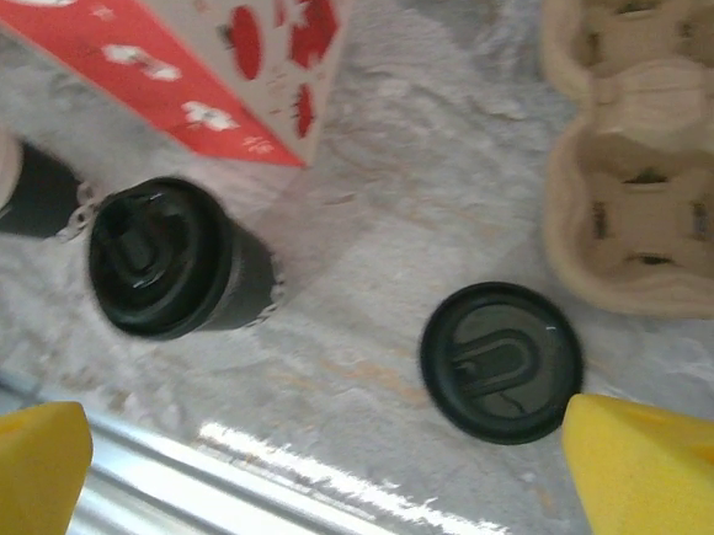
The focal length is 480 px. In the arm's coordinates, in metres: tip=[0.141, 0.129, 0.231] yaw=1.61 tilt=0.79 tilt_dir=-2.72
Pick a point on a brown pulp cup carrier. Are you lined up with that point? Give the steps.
Brown pulp cup carrier: pixel (628, 21)
Where the gripper would land if it went straight down: (446, 391)
Error right in the picture ≈ 0.124 m
Error up in the picture ≈ 0.209 m
Picture right, in the arm's axes = (cos(yaw), sin(yaw)) = (cos(1.61), sin(1.61)) = (-0.039, 0.999)
Picture up, in the arm's axes = (-sin(yaw), cos(yaw)) = (-0.999, -0.039)
Move = error right · picture right + error up · picture up = 0.124 · (-0.039, 0.999) + 0.209 · (-0.999, -0.039) = (-0.214, 0.116) m
Target = tip + move = (0.141, 0.129) + (-0.214, 0.116) = (-0.073, 0.245) m
Distance to move = √((-0.214)² + 0.116²) = 0.243 m
Lined up (within 0.02 m)? 0.243 ≥ 0.02, so no
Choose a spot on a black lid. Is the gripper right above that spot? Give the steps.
Black lid: pixel (501, 357)
Where the gripper would land if it went straight down: (446, 391)
Error right in the picture ≈ 0.031 m
Error up in the picture ≈ 0.017 m
Picture right, in the arm's axes = (cos(yaw), sin(yaw)) = (cos(1.61), sin(1.61)) = (-0.039, 0.999)
Picture up, in the arm's axes = (-sin(yaw), cos(yaw)) = (-0.999, -0.039)
Move = error right · picture right + error up · picture up = 0.031 · (-0.039, 0.999) + 0.017 · (-0.999, -0.039) = (-0.018, 0.030) m
Target = tip + move = (0.141, 0.129) + (-0.018, 0.030) = (0.123, 0.159) m
Distance to move = √((-0.018)² + 0.030²) = 0.035 m
Lined up (within 0.02 m)? 0.035 ≥ 0.02, so no
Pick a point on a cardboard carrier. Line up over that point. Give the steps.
Cardboard carrier: pixel (214, 37)
Where the gripper would land if it went straight down: (446, 391)
Error right in the picture ≈ -0.085 m
Error up in the picture ≈ 0.172 m
Picture right, in the arm's axes = (cos(yaw), sin(yaw)) = (cos(1.61), sin(1.61)) = (-0.039, 0.999)
Picture up, in the arm's axes = (-sin(yaw), cos(yaw)) = (-0.999, -0.039)
Move = error right · picture right + error up · picture up = -0.085 · (-0.039, 0.999) + 0.172 · (-0.999, -0.039) = (-0.169, -0.092) m
Target = tip + move = (0.141, 0.129) + (-0.169, -0.092) = (-0.028, 0.037) m
Distance to move = √((-0.169)² + (-0.092)²) = 0.192 m
Already lined up (within 0.02 m)? 0.192 ≥ 0.02, so no
